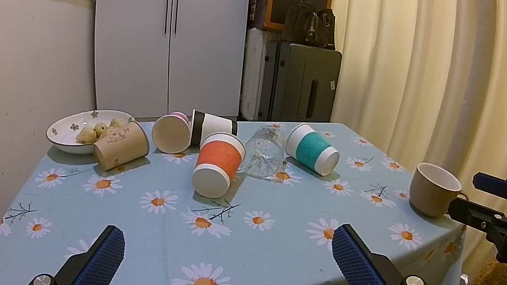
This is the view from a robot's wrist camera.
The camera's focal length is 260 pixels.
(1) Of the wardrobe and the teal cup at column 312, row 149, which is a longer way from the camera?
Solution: the wardrobe
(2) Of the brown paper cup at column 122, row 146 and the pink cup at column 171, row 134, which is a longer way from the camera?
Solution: the pink cup
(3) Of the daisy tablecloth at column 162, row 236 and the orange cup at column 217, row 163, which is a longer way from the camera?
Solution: the orange cup
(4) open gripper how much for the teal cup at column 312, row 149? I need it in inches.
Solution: approximately 2.6 inches
